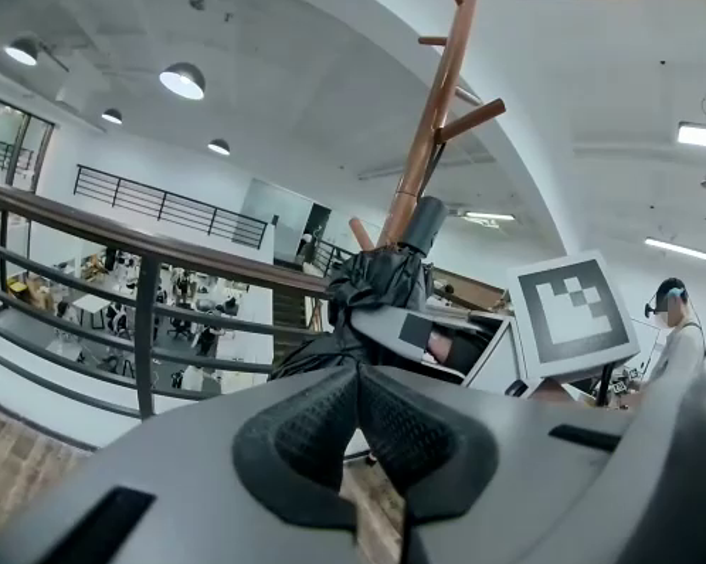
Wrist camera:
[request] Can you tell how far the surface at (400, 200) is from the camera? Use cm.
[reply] 24.1 centimetres
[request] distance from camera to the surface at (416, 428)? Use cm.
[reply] 7.1 centimetres
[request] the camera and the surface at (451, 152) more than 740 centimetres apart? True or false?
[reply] False
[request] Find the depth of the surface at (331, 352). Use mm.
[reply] 174 millimetres
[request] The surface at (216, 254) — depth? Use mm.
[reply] 645 millimetres
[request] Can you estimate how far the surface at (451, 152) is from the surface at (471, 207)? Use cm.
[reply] 213.2 centimetres
